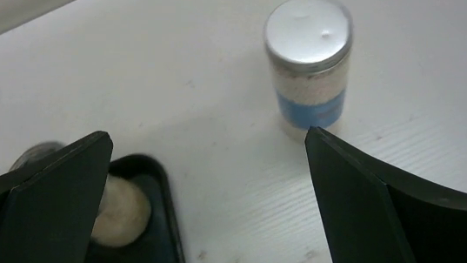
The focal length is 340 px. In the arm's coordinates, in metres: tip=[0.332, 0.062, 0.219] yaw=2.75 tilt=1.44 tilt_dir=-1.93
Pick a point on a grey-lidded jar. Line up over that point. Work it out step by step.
Grey-lidded jar: pixel (309, 30)
Going straight down, the gripper lands at: (273, 225)
Offset right in the picture ≈ 0.055 m
Offset up in the picture ≈ 0.091 m
Picture right, in the arm's axes = (cos(yaw), sin(yaw)) = (cos(2.75), sin(2.75)) = (-0.924, 0.382)
Picture up, in the arm's axes = (-sin(yaw), cos(yaw)) = (-0.382, -0.924)
Move = offset right × picture right + offset up × picture up = 0.055 × (-0.924, 0.382) + 0.091 × (-0.382, -0.924) = (-0.086, -0.063) m
Goal = tip + move = (0.332, 0.062) + (-0.086, -0.063) = (0.246, -0.001) m
Length of the move = √((-0.086)² + (-0.063)²) = 0.107 m
Lined up before moving (within 0.02 m)? 0.107 ≥ 0.02, so no
